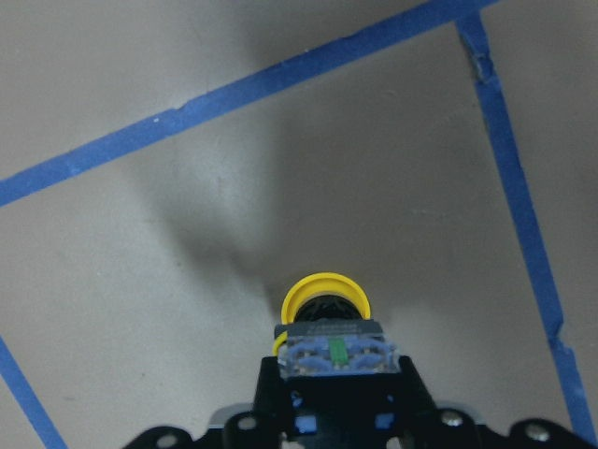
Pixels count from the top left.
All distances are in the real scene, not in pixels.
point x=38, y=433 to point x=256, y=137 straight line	17.5 centimetres
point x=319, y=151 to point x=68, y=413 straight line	16.9 centimetres
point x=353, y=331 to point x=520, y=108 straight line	11.6 centimetres
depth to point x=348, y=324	15.3 centimetres
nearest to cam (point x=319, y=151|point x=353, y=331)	point x=353, y=331
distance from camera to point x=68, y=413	20.4 centimetres
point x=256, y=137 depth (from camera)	17.9 centimetres
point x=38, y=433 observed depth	20.6 centimetres
